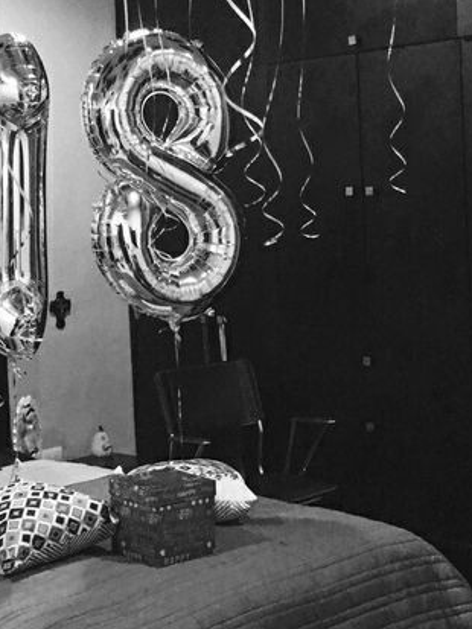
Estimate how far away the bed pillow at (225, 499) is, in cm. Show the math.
Edge pixels: (147, 464), (246, 515)
Physical size ≈ 29.2 cm
Size in the image = √((246 − 147)² + (515 − 464)²) = 111 px
Focal length ≈ 1300 px
Distance = focal length × physical size / size in the image = 1300 × 29.2 / 111 = 342.0 cm
